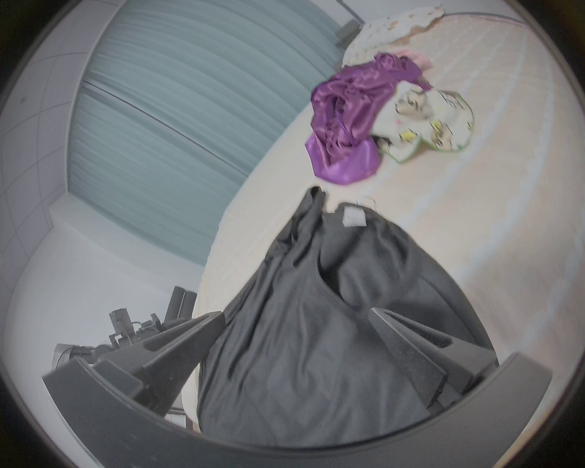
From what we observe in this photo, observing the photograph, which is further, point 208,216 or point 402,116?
point 208,216

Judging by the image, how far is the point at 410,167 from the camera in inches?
6.39

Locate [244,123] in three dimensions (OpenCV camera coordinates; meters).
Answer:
(-0.426, -0.991, 1.212)

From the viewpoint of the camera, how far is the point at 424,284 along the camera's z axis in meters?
0.103

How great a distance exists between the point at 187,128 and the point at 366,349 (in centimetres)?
180.3

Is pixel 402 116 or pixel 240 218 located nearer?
pixel 402 116

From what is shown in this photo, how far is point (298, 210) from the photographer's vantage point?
279 millimetres

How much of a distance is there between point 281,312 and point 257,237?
10.53 inches

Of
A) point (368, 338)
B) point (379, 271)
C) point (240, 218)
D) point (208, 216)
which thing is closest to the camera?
point (368, 338)

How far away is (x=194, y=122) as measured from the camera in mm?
1106

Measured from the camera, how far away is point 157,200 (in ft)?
4.970

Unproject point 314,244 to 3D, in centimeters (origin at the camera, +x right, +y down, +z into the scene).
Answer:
(3.1, 1.5, 22.5)

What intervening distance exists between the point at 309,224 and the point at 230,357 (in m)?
0.297

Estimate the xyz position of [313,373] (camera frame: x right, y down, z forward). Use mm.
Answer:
(22, 147, 133)

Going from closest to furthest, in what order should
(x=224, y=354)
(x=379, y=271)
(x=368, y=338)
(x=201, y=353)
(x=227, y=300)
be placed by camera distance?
(x=201, y=353) < (x=368, y=338) < (x=379, y=271) < (x=224, y=354) < (x=227, y=300)

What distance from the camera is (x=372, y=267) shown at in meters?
0.146

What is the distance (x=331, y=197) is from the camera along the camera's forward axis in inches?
10.26

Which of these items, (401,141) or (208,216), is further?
(208,216)

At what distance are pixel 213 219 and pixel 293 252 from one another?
1859mm

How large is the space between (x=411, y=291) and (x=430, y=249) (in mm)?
43

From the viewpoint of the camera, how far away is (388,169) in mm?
191

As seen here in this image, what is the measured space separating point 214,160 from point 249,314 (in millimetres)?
1570

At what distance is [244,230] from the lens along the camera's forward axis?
1.907 feet
